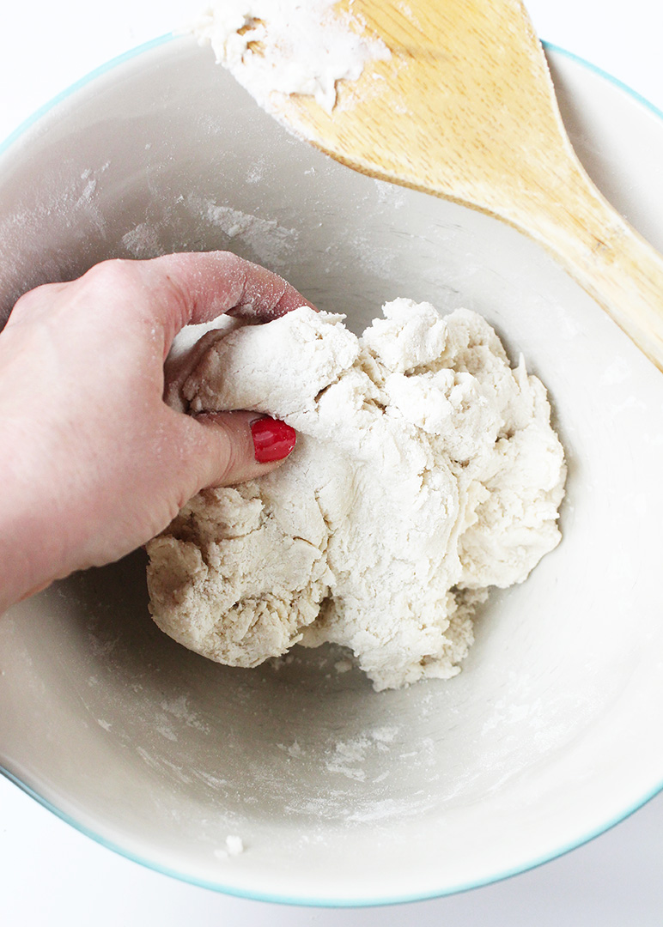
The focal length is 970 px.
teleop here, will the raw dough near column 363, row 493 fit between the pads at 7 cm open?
No
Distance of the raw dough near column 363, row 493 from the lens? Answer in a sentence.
The raw dough near column 363, row 493 appears at a camera distance of 28.4 cm.
